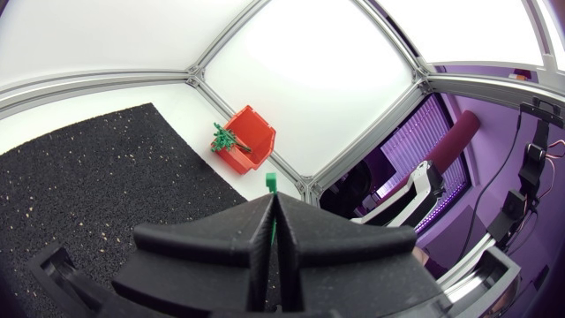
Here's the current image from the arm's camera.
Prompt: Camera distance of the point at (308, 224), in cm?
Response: 5.6 centimetres

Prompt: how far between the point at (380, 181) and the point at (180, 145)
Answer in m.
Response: 2.043 metres

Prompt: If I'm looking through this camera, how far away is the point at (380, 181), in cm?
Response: 190.5 centimetres

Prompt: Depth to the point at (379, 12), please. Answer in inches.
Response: 24.5 inches

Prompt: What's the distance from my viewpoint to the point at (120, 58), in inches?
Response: 14.3 inches

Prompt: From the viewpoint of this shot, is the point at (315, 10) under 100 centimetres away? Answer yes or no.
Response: Yes

